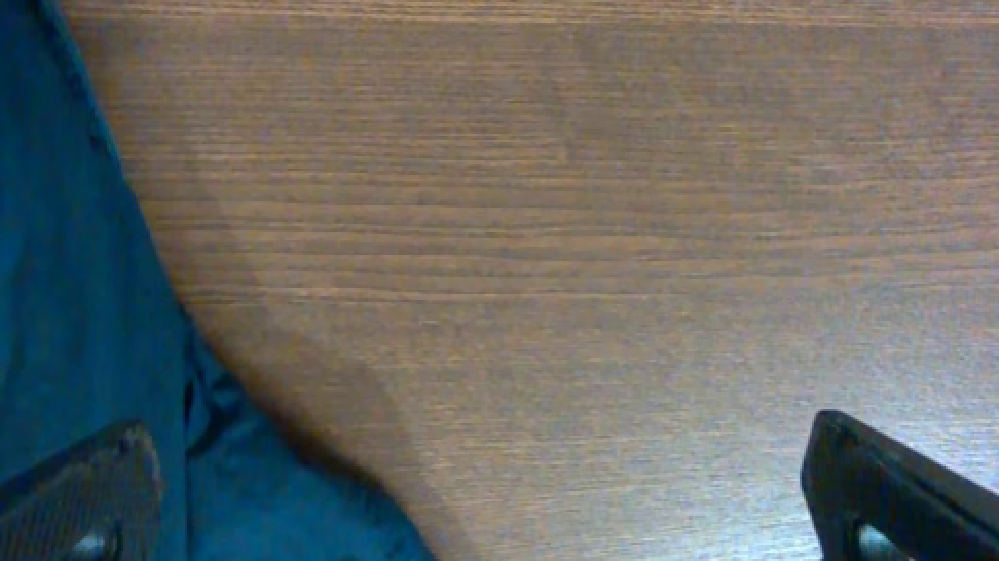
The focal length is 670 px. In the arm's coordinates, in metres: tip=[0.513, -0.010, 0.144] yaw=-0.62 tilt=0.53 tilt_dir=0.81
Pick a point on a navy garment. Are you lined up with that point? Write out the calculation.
Navy garment: at (13, 333)
Going straight down, the gripper lands at: (451, 335)
Offset right in the picture ≈ -0.140 m
Offset up in the picture ≈ 0.003 m
Picture right, in the arm's axes = (cos(yaw), sin(yaw)) = (cos(-0.62), sin(-0.62)) = (0.814, -0.581)
Picture up, in the arm's axes = (-sin(yaw), cos(yaw)) = (0.581, 0.814)
Move = offset right × picture right + offset up × picture up = -0.140 × (0.814, -0.581) + 0.003 × (0.581, 0.814) = (-0.112, 0.084) m
Target = tip + move = (0.513, -0.010) + (-0.112, 0.084) = (0.401, 0.074) m
Distance to move = √((-0.112)² + 0.084²) = 0.140 m
Lined up (within 0.02 m)? 0.140 ≥ 0.02, so no
